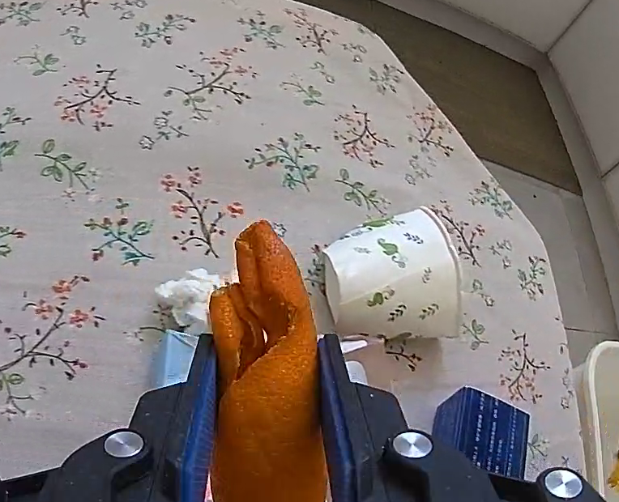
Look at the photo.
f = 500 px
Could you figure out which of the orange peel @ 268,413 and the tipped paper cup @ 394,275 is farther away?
The farther one is the tipped paper cup.

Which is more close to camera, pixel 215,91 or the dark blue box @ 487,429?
The dark blue box @ 487,429 is nearer the lens.

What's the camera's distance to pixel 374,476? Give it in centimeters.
It's roughly 7.5 cm from the lens.

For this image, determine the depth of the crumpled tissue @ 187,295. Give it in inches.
Close to 9.8 in.

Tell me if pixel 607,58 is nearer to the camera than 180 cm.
Yes

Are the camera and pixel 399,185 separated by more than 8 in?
Yes

